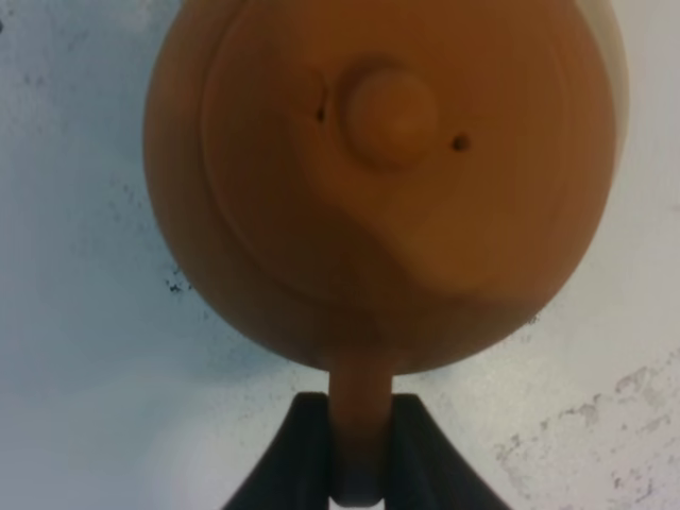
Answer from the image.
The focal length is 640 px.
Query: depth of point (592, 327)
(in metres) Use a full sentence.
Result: From the lens, point (592, 327) is about 0.162 metres away.
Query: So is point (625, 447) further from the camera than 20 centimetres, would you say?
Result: Nope.
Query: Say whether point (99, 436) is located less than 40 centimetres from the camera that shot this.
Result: Yep.
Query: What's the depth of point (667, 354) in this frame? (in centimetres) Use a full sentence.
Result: The distance from the camera to point (667, 354) is 16.2 centimetres.
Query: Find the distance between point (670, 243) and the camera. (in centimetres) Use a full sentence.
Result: From the viewpoint of this photo, point (670, 243) is 16.0 centimetres away.
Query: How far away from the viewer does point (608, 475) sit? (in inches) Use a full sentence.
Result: The distance from the camera to point (608, 475) is 6.5 inches.
